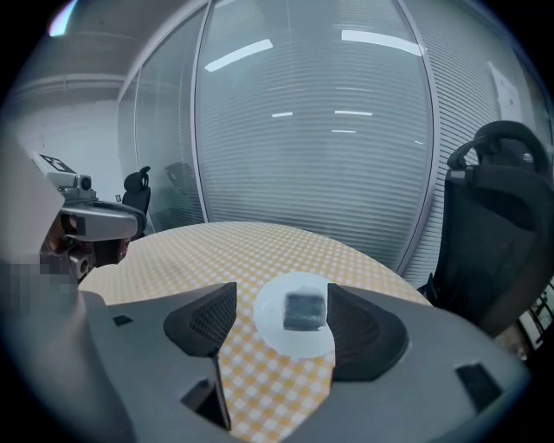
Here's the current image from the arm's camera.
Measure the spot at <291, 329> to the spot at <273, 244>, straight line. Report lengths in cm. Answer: 23.4 centimeters
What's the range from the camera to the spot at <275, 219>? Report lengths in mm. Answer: 610 millimeters
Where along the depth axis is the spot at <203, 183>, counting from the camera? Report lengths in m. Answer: 0.670 meters
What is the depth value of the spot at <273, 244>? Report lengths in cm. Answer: 36.6 centimeters
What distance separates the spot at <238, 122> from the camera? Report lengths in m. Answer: 0.480 meters
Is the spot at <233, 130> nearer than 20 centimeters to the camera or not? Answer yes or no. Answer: no
